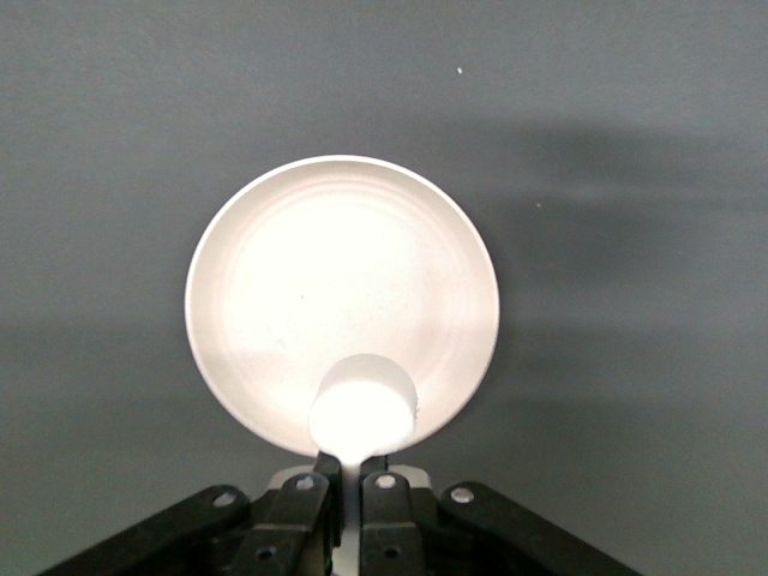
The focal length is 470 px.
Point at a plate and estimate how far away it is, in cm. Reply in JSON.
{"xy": [340, 257], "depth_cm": 30.8}
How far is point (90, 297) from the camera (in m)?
0.31
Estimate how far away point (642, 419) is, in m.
0.34
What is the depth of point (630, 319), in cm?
32.7
